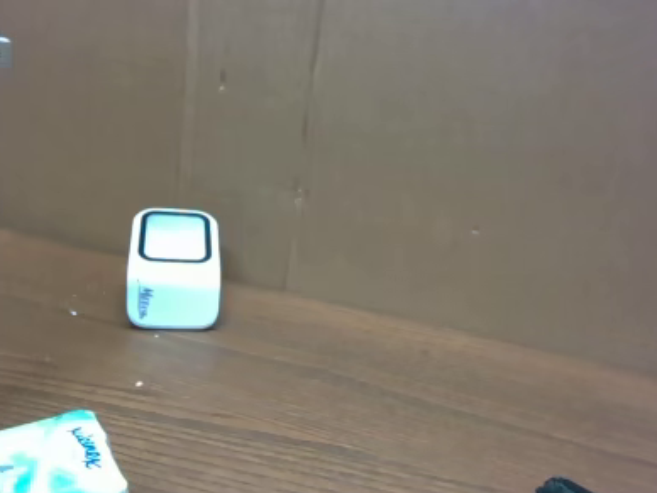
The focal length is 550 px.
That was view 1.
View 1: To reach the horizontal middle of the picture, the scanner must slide right.
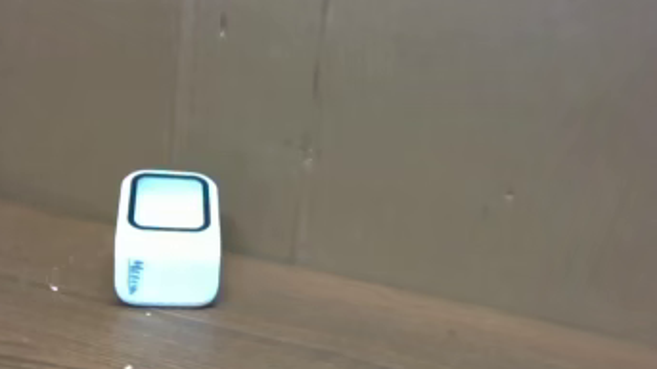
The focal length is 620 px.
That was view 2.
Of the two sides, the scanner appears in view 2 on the left.
